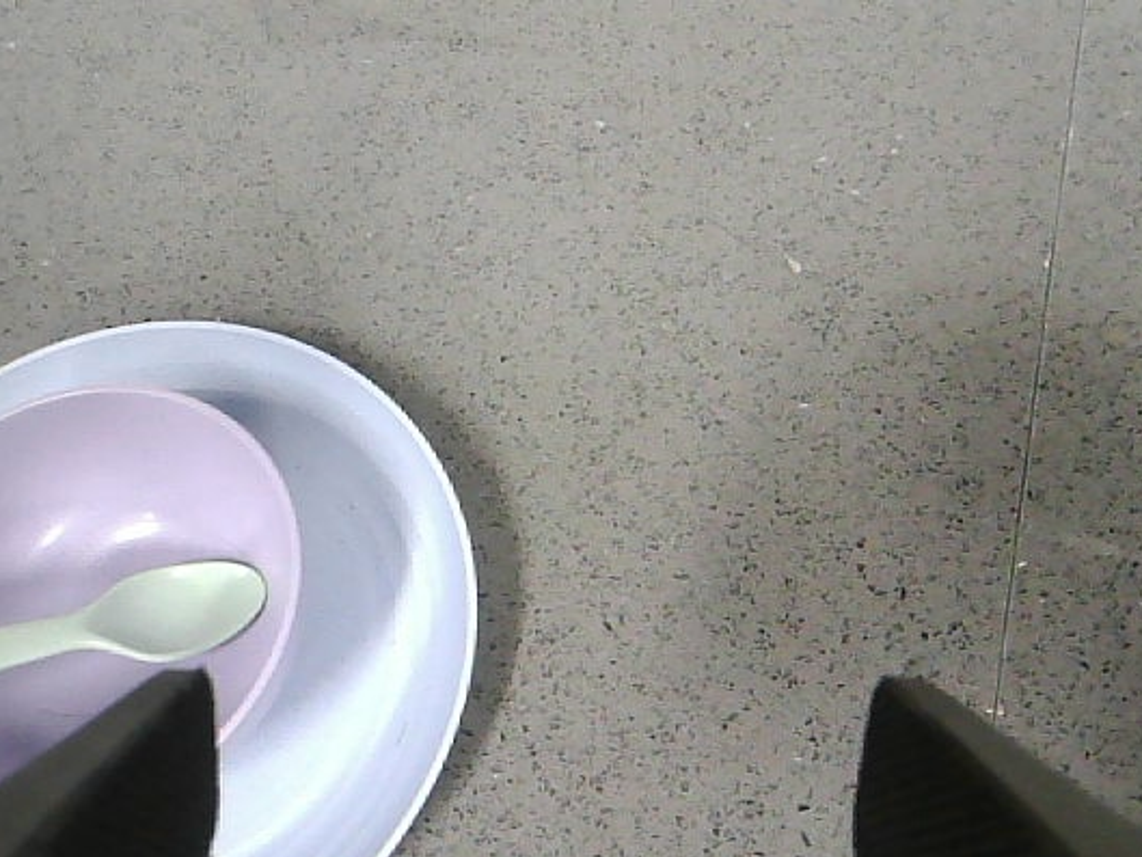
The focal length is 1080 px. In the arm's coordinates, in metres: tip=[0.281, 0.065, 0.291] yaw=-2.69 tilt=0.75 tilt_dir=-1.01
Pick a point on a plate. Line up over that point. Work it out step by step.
Plate: at (335, 760)
Spot straight below the gripper: (606, 843)
Gap right in the picture ≈ -0.083 m
Gap up in the picture ≈ 0.024 m
Picture right, in the arm's axes = (cos(yaw), sin(yaw)) = (cos(-2.69), sin(-2.69)) = (-0.900, -0.436)
Picture up, in the arm's axes = (-sin(yaw), cos(yaw)) = (0.436, -0.900)
Move = gap right × picture right + gap up × picture up = -0.083 × (-0.900, -0.436) + 0.024 × (0.436, -0.900) = (0.085, 0.015) m
Goal = tip + move = (0.281, 0.065) + (0.085, 0.015) = (0.366, 0.080) m
Distance to move = √(0.085² + 0.015²) = 0.086 m
Already lined up (within 0.02 m)? 0.086 ≥ 0.02, so no
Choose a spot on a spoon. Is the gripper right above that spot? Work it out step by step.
Spoon: at (171, 614)
Spot straight below the gripper: (606, 843)
Gap right in the picture ≈ -0.136 m
Gap up in the picture ≈ 0.067 m
Picture right, in the arm's axes = (cos(yaw), sin(yaw)) = (cos(-2.69), sin(-2.69)) = (-0.900, -0.436)
Picture up, in the arm's axes = (-sin(yaw), cos(yaw)) = (0.436, -0.900)
Move = gap right × picture right + gap up × picture up = -0.136 × (-0.900, -0.436) + 0.067 × (0.436, -0.900) = (0.152, -0.001) m
Goal = tip + move = (0.281, 0.065) + (0.152, -0.001) = (0.433, 0.064) m
Distance to move = √(0.152² + (-0.001)²) = 0.152 m
Lined up (within 0.02 m)? 0.152 ≥ 0.02, so no
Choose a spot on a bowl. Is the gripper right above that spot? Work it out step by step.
Bowl: at (80, 491)
Spot straight below the gripper: (606, 843)
Gap right in the picture ≈ -0.173 m
Gap up in the picture ≈ 0.109 m
Picture right, in the arm's axes = (cos(yaw), sin(yaw)) = (cos(-2.69), sin(-2.69)) = (-0.900, -0.436)
Picture up, in the arm's axes = (-sin(yaw), cos(yaw)) = (0.436, -0.900)
Move = gap right × picture right + gap up × picture up = -0.173 × (-0.900, -0.436) + 0.109 × (0.436, -0.900) = (0.203, -0.023) m
Goal = tip + move = (0.281, 0.065) + (0.203, -0.023) = (0.484, 0.042) m
Distance to move = √(0.203² + (-0.023)²) = 0.204 m
Lined up (within 0.02 m)? 0.204 ≥ 0.02, so no
